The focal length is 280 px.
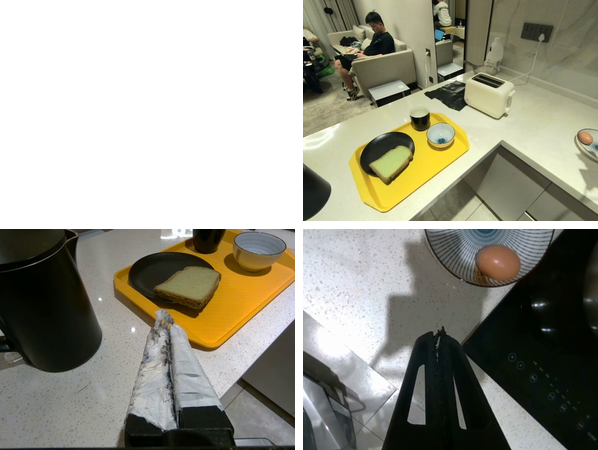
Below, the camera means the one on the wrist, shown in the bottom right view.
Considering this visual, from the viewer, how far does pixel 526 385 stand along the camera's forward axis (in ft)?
1.439

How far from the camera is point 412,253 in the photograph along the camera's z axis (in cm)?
37.9

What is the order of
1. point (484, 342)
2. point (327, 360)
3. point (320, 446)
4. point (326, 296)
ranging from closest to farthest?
1. point (326, 296)
2. point (484, 342)
3. point (320, 446)
4. point (327, 360)

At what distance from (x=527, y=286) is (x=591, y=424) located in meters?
0.250

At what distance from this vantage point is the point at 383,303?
37.3 centimetres

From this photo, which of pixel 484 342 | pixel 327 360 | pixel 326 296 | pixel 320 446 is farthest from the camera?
pixel 327 360

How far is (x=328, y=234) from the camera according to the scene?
345 millimetres

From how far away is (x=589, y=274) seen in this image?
0.429 meters

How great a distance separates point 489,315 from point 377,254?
6.93 inches

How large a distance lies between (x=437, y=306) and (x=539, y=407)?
0.727 ft

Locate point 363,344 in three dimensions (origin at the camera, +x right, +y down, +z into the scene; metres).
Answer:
(-0.118, 0.007, 0.370)

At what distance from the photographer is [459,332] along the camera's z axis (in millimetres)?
410

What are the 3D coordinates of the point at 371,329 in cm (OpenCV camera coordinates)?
(-10.7, -1.5, 37.2)

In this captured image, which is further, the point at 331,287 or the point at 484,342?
the point at 484,342

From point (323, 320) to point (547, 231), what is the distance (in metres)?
0.322

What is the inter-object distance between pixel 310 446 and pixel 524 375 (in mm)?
844

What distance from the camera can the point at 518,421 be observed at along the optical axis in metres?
0.447

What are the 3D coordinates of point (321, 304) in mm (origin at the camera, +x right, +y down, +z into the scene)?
(-167, -46, 350)

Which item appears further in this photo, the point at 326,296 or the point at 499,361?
the point at 499,361

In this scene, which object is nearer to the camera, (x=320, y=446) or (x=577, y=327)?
(x=577, y=327)

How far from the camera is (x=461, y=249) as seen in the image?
0.390 metres

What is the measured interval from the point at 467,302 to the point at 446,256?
0.233ft

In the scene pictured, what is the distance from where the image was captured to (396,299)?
1.241ft
